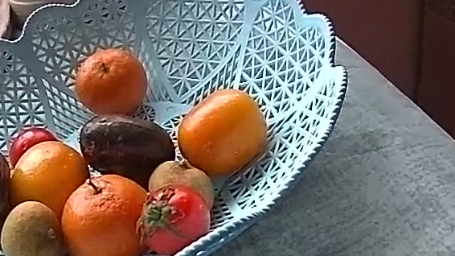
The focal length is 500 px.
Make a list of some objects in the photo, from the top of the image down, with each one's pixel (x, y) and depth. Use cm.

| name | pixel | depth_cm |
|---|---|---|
| orange fruit | [113, 81] | 25.9 |
| orange fruit | [227, 130] | 21.1 |
| dark purple fruit | [131, 148] | 21.1 |
| brown kiwi fruit | [178, 172] | 20.4 |
| orange fruit | [47, 173] | 21.0 |

